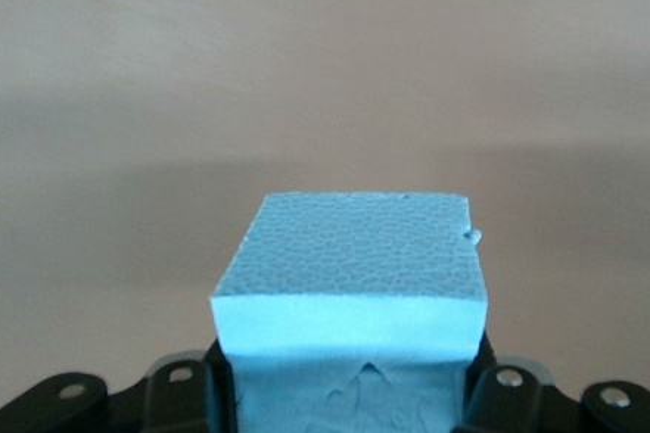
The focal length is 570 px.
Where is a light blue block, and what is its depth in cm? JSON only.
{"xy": [350, 304], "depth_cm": 12.1}
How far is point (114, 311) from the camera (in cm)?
36.7
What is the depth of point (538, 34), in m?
0.338
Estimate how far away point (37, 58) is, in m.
0.348
